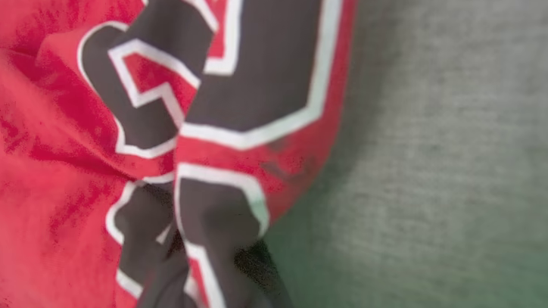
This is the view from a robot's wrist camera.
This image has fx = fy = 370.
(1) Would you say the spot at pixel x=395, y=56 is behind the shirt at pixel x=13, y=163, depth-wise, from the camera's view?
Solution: no
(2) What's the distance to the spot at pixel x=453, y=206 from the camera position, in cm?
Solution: 7.5 centimeters
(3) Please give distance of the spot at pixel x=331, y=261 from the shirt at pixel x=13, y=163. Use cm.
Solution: 11.3 centimeters
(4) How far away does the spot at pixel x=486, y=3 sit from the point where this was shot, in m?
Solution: 0.070 meters
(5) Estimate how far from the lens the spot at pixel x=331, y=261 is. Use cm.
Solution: 9.0 centimeters
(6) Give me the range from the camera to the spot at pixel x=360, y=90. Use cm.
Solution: 8.2 centimeters
